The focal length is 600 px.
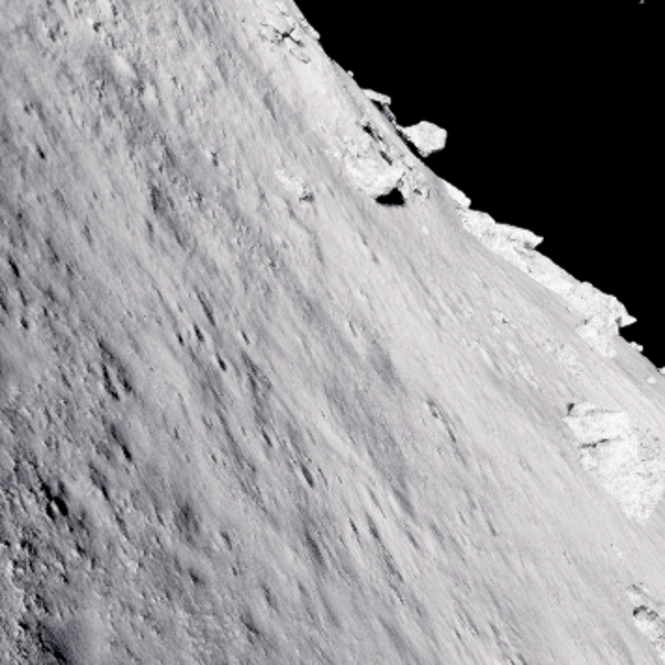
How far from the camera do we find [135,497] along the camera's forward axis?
9.15 m

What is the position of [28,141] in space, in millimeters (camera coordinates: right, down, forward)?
(-7170, -4480, 13836)

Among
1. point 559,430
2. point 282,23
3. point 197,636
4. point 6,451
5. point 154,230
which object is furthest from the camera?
point 282,23

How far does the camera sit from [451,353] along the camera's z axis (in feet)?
102

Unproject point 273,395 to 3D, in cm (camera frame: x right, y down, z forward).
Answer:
(-167, 177, 1641)

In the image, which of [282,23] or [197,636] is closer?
[197,636]

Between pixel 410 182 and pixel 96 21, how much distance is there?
27.0 meters

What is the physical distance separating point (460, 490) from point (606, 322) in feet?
122

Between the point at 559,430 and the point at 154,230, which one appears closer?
the point at 154,230

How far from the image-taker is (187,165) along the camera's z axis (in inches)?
861

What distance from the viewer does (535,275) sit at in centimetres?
6202

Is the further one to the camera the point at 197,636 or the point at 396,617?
the point at 396,617

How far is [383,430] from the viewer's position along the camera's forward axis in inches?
811

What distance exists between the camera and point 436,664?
14110mm

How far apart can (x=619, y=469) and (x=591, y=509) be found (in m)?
4.00

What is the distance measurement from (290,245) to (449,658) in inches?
638

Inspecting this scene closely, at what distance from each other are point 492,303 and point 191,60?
25213mm

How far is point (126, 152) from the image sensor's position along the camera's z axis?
18293mm

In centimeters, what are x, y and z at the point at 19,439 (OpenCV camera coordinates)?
(-446, 151, 782)

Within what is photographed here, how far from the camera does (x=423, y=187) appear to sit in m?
46.7

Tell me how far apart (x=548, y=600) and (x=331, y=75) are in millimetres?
35176

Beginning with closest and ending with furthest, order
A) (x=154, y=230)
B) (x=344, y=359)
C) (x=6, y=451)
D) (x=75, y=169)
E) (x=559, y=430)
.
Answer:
1. (x=6, y=451)
2. (x=75, y=169)
3. (x=154, y=230)
4. (x=344, y=359)
5. (x=559, y=430)

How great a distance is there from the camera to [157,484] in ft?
32.4
